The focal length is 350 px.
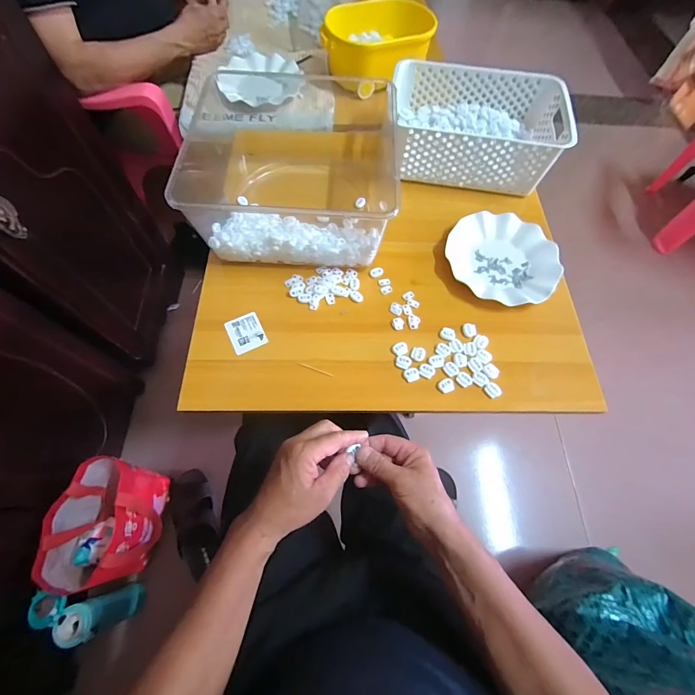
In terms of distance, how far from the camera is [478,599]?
33.5cm

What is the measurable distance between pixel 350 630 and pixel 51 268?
756mm

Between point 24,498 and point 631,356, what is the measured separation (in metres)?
1.799

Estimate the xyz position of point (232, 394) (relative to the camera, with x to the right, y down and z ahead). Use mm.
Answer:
(-159, 65, 479)

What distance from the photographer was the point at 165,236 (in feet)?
3.420

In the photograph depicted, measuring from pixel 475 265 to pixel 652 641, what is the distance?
62.3 centimetres

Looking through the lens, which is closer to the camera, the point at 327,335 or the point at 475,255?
the point at 327,335

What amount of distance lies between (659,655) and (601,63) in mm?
2460

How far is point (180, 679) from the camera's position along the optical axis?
0.968 ft

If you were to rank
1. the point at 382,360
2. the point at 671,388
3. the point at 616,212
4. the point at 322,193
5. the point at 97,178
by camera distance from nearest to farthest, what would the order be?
the point at 382,360 < the point at 322,193 < the point at 97,178 < the point at 671,388 < the point at 616,212

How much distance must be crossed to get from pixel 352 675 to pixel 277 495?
9.35 inches

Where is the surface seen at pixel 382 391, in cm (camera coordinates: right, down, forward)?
(5.0, 6.2, 49.3)

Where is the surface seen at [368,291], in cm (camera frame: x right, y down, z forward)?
(3.3, -9.0, 55.5)

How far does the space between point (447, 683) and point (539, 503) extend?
30.18 inches

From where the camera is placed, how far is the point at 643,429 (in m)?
1.146

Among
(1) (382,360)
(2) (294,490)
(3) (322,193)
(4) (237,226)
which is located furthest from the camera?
(3) (322,193)

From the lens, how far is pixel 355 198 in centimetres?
63.8

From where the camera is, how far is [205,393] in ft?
1.552

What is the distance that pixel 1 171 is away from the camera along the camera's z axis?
52.9cm

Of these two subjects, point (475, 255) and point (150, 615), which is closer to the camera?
point (475, 255)

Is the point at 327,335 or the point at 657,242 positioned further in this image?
the point at 657,242

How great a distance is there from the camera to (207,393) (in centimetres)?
47.3

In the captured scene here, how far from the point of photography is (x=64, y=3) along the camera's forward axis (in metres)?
0.692
